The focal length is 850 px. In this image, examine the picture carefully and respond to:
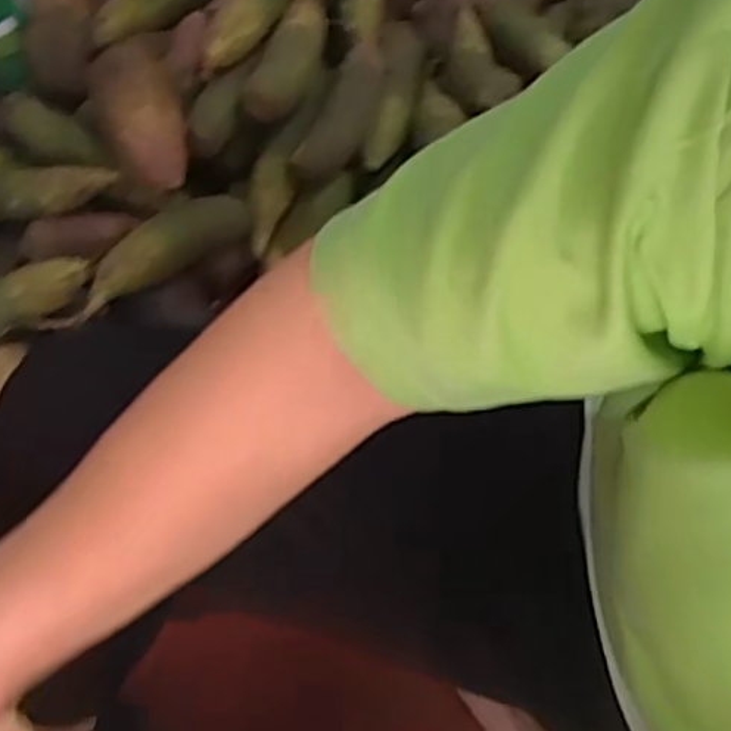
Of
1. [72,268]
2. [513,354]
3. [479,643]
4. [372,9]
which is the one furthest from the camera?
[372,9]

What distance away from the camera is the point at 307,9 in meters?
0.903

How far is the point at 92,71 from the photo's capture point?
0.809 metres

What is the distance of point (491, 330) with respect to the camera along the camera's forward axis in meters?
0.270

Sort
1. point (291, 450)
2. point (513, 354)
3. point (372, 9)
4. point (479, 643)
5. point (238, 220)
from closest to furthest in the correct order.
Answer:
point (513, 354), point (291, 450), point (479, 643), point (238, 220), point (372, 9)

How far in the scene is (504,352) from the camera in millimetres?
274

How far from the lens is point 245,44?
0.858m

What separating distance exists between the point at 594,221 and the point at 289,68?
27.44 inches

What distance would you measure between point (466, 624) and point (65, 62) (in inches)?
30.68

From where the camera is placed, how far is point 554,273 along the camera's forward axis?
0.820 ft

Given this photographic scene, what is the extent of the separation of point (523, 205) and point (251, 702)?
0.552 meters

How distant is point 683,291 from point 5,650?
24.9cm

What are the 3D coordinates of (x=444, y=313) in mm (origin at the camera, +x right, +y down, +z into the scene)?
(24, -17, 273)

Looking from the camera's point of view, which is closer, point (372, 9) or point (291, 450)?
point (291, 450)

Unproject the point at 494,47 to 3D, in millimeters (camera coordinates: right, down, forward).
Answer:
(142, -364, 987)

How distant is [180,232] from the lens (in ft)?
2.645

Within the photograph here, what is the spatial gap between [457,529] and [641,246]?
0.260 metres

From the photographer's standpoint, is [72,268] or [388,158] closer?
[72,268]

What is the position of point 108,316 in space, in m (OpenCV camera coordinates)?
(-0.256, -0.050, 0.819)

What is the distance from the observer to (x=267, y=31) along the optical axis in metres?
0.861

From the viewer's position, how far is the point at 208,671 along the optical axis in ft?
2.200

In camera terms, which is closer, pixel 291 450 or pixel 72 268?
pixel 291 450

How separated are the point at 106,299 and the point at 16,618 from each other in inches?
21.54
